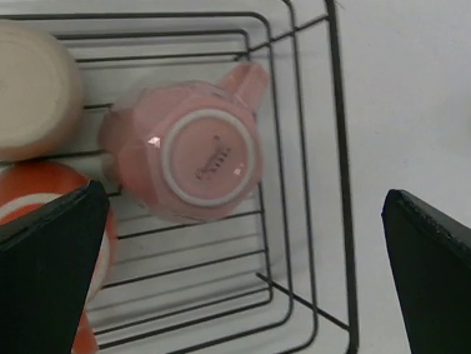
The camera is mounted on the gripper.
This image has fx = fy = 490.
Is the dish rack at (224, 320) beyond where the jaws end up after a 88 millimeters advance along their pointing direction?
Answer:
no
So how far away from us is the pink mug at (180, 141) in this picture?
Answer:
231 millimeters
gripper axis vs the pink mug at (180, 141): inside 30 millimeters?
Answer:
no
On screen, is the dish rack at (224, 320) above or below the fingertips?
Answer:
below
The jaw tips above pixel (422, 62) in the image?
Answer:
no
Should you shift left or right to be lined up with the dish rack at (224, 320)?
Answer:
left
